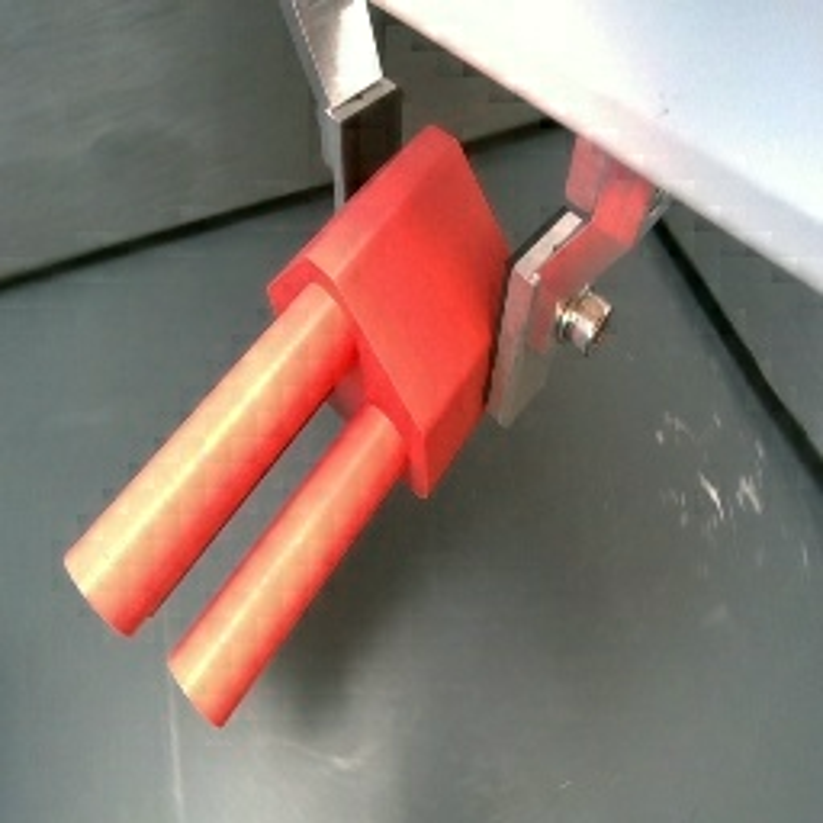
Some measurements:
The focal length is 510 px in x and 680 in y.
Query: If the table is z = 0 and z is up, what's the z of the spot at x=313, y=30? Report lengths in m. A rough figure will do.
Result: 0.11 meters.
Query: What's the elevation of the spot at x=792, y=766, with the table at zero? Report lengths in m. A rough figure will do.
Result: 0.00 meters.
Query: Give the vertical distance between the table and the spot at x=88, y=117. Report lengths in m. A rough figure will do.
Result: 0.04 meters.
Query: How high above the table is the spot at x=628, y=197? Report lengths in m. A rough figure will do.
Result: 0.11 meters.
